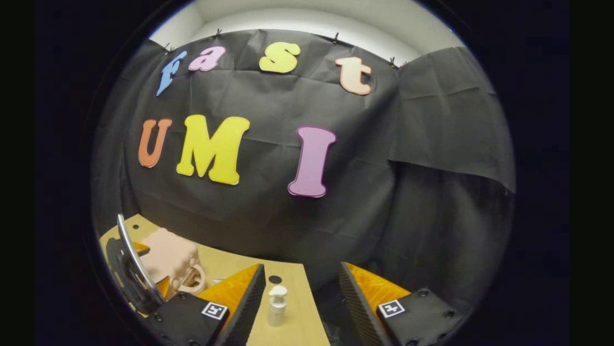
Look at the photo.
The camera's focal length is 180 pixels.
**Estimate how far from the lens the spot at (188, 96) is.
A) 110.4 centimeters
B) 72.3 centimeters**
B

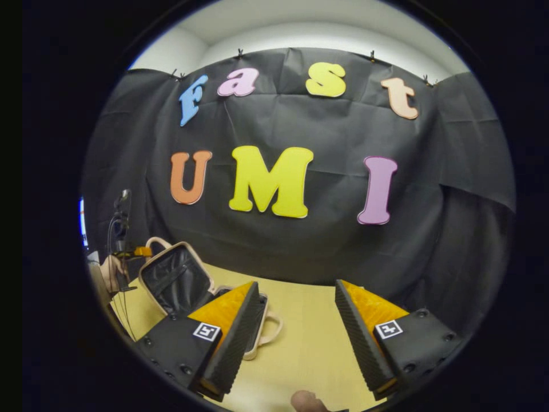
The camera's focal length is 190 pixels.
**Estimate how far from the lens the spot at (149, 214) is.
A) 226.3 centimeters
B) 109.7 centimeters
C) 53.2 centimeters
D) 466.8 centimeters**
B

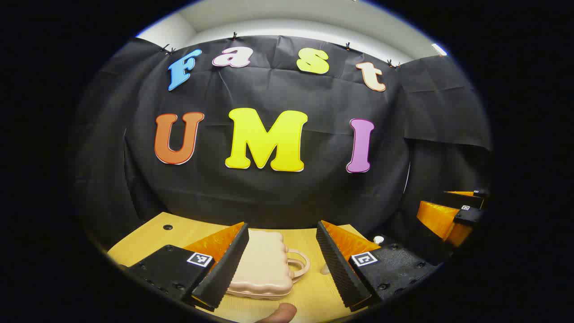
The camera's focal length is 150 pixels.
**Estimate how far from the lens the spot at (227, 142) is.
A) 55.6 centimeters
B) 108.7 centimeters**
A

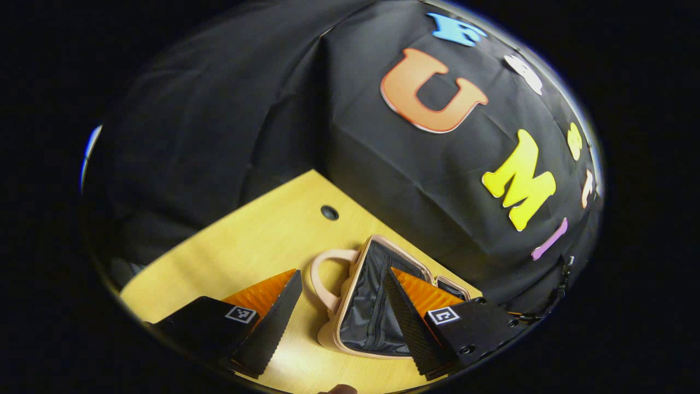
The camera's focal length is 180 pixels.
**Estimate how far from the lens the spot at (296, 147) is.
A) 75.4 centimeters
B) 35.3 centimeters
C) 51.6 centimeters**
C

